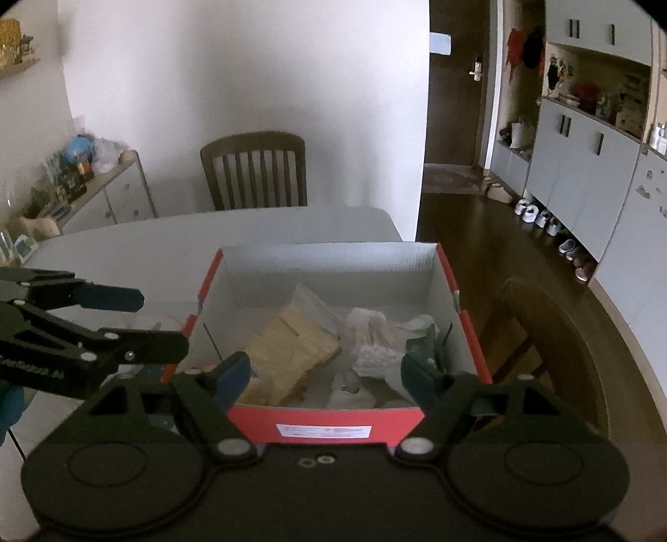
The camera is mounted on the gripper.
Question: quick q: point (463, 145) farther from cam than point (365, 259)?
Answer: Yes.

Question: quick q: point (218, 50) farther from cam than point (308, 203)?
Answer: No.

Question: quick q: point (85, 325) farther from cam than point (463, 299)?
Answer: No.

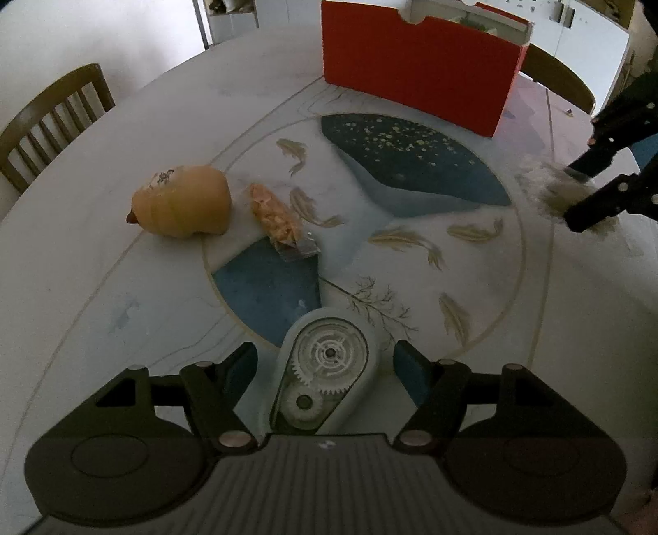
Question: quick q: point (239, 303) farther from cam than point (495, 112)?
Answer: No.

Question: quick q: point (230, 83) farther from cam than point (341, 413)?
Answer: Yes.

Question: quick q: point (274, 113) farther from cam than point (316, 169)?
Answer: Yes.

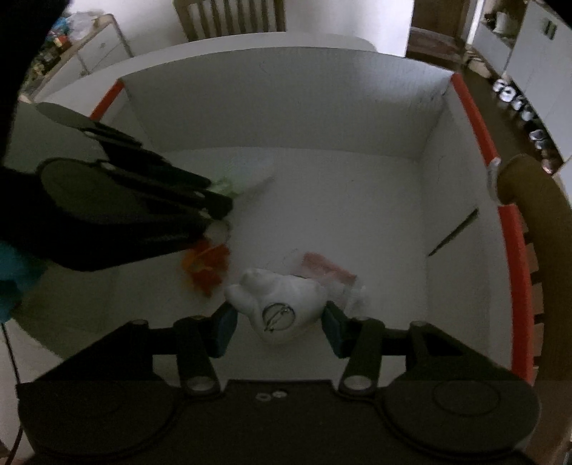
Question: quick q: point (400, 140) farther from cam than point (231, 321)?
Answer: Yes.

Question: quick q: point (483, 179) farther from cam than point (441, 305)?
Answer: No.

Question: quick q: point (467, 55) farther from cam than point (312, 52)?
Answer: Yes.

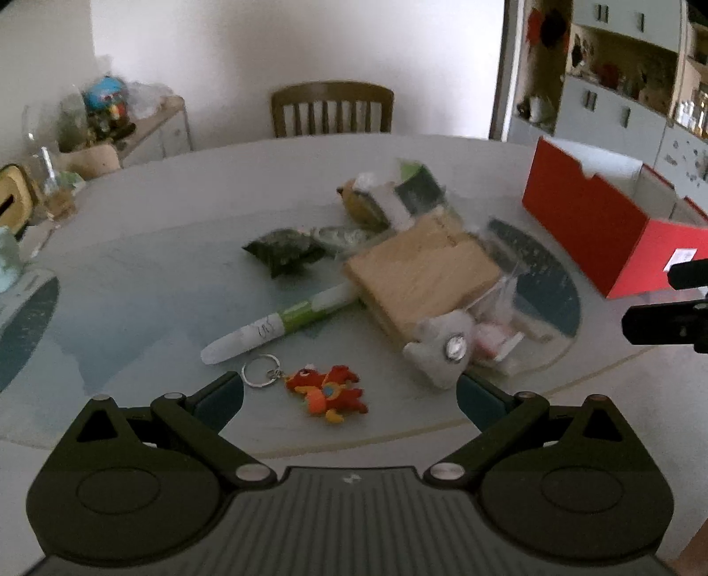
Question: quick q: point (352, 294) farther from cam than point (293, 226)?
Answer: No.

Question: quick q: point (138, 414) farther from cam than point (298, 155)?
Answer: No.

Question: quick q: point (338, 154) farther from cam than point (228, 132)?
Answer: No.

